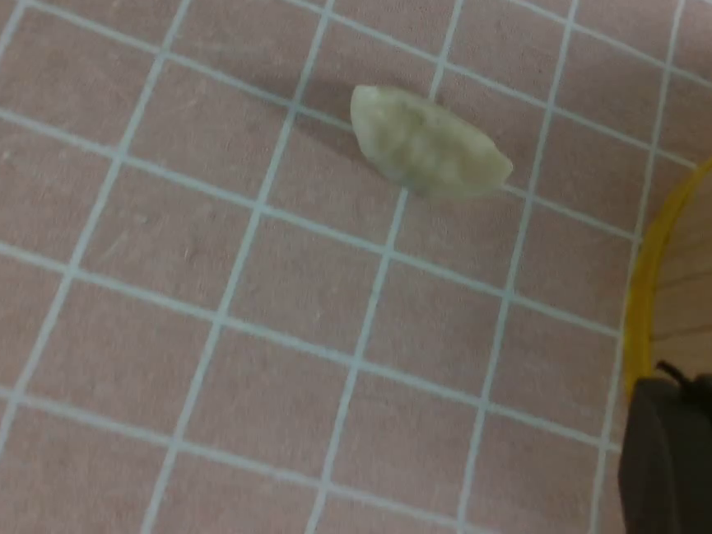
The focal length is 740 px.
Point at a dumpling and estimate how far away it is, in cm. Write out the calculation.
Position in the image: (433, 153)
Edges: (351, 108), (496, 186)
Size in the image = sqrt((496 - 351)^2 + (186 - 108)^2) = 165 px
Physical size: about 6.2 cm
Depth = focal length * physical size / size in the image = 740 * 6.2 / 165 = 27.8 cm
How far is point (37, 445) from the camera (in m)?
0.22
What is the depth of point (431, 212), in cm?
27.6
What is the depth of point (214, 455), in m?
0.23
